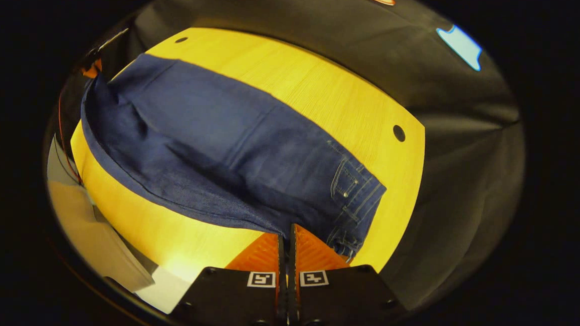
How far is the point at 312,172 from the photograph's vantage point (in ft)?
0.808

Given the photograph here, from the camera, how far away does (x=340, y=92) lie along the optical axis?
0.315m

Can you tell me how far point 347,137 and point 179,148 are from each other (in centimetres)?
29.5

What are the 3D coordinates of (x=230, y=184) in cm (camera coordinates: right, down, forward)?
(-8.3, 3.4, 20.9)

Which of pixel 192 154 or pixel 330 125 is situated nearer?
pixel 192 154

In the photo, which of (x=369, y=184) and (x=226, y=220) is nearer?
(x=226, y=220)

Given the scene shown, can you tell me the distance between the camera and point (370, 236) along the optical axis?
25.4cm

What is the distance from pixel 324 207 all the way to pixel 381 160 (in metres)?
0.175

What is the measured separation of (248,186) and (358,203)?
0.607 ft

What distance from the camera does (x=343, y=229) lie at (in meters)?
0.228

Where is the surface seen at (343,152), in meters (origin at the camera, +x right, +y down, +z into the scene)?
(0.095, -0.021, 0.273)

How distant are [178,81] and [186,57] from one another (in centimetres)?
15.5

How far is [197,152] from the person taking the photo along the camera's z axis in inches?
8.33

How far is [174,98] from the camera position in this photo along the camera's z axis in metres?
0.214

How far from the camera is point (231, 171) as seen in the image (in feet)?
0.717

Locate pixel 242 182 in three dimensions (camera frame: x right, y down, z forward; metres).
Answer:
(-0.067, 0.031, 0.218)

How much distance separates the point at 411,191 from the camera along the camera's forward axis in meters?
0.304

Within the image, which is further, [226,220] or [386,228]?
[386,228]

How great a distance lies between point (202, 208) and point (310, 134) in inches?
8.36

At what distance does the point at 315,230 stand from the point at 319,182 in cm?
8.4

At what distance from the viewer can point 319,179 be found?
0.246 m
